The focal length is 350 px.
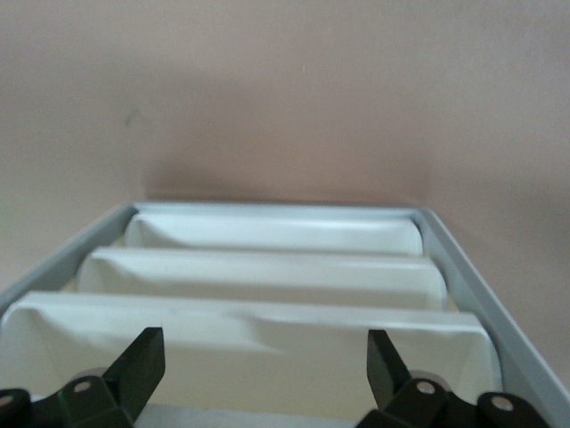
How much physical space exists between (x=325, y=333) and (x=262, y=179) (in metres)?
0.170

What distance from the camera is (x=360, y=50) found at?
259mm

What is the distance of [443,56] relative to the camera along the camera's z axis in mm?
254

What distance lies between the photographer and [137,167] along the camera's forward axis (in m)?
0.323

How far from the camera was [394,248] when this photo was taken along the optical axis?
301 mm

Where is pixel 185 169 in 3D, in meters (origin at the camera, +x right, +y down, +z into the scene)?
(-0.094, -0.044, 0.318)

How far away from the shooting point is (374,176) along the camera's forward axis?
300 mm

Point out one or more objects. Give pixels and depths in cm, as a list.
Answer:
- drawer (259, 358): 19.1 cm

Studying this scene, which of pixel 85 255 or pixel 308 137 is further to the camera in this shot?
pixel 308 137

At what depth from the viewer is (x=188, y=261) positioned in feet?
0.836

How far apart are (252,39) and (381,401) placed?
0.837 feet

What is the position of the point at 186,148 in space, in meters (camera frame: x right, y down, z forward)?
(-0.091, -0.062, 0.309)

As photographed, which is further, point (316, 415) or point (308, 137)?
point (308, 137)

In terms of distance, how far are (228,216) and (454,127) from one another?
203 millimetres

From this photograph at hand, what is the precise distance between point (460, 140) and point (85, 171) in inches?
13.43

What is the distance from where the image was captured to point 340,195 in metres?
0.311

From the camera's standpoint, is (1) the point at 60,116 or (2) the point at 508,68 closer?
(2) the point at 508,68

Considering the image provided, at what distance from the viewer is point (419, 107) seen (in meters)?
0.271
